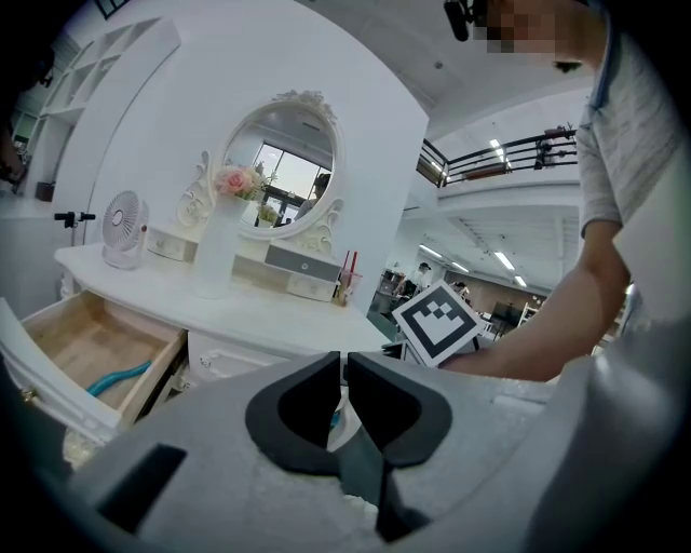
Distance of the spot at pixel (x=256, y=311) from camera < 0.3 m?

No.

i need the depth for the spot at pixel (x=434, y=185)
(Unit: m) No need to be exact. Reply in plain English.

Around 2.8 m.

Estimate the camera's range to the spot at pixel (x=436, y=252). (Unit: m) No need to be exact. Reply in plain English.

It's about 4.3 m away.

Hey, which is nearer the camera, the spot at pixel (x=340, y=154) or the spot at pixel (x=444, y=196)? Reply in plain English.

The closer one is the spot at pixel (x=340, y=154).

How long would a straight line from the spot at pixel (x=434, y=185) to the spot at pixel (x=228, y=328) be, in m? No need to be exact. Reply in plain English.

Best guess: 3.7 m.

